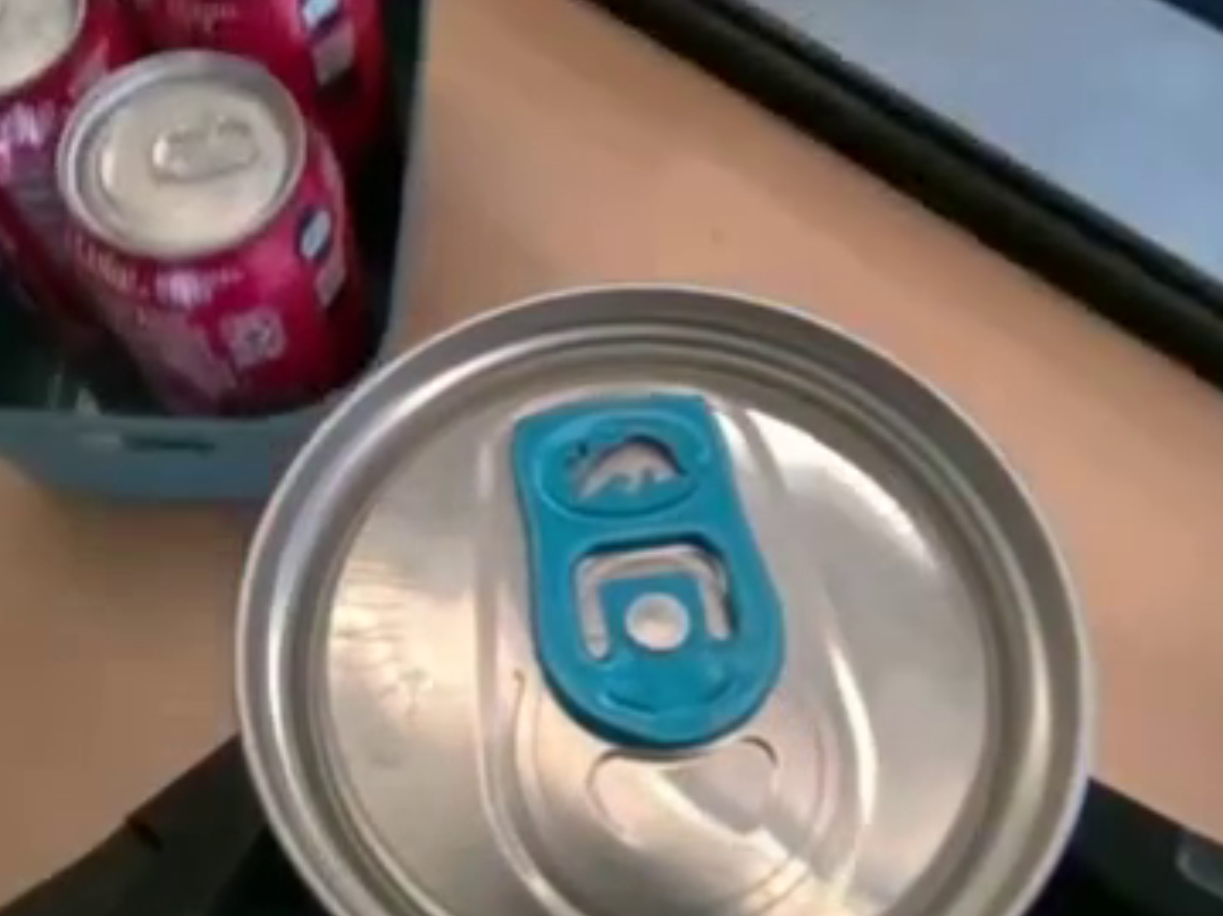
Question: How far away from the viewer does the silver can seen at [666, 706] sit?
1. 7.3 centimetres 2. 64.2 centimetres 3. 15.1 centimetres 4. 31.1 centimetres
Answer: 1

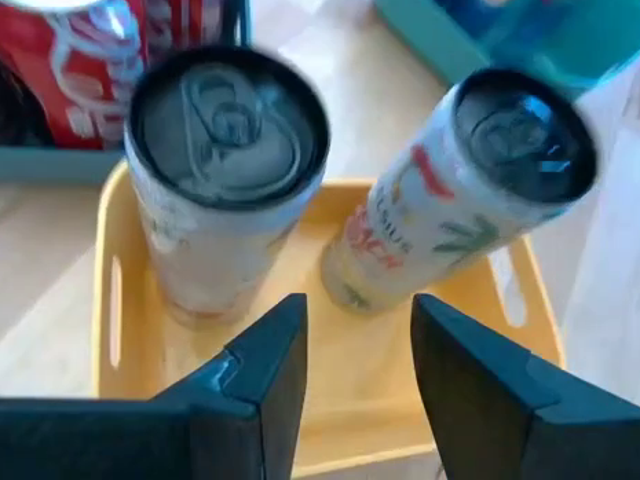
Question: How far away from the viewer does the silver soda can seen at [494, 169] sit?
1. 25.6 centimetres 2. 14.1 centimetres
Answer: 2

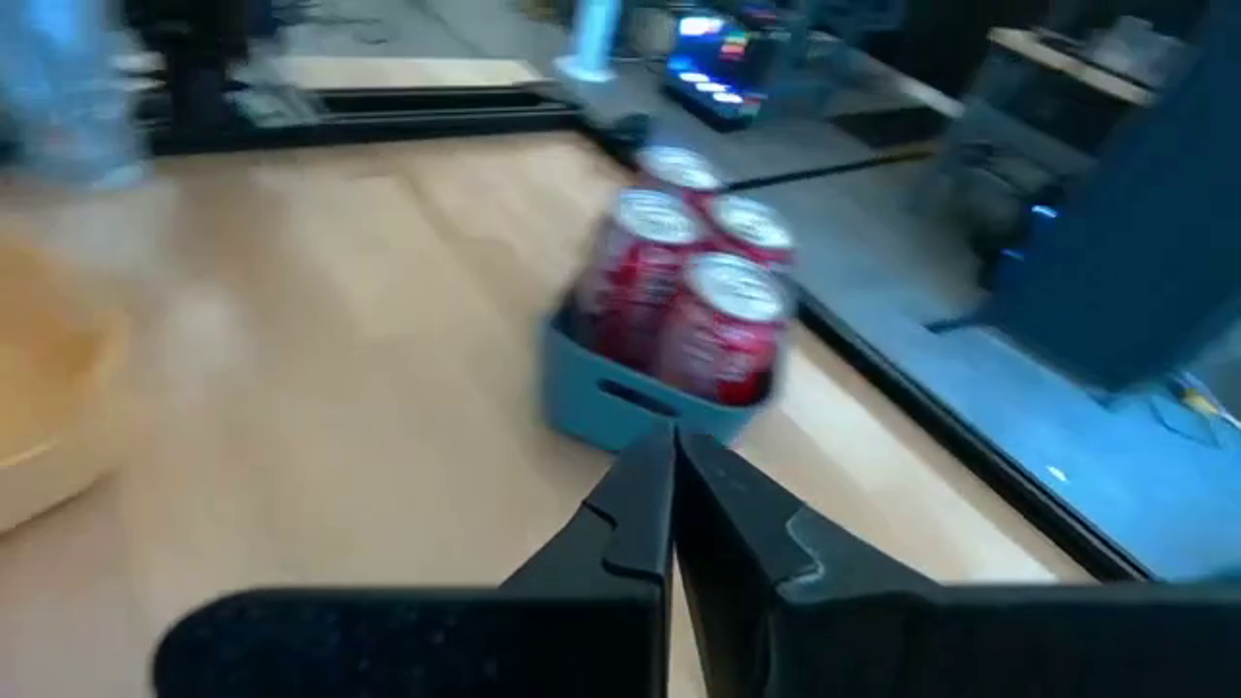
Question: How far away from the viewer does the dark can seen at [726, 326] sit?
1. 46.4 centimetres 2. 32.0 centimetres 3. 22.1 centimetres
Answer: 2

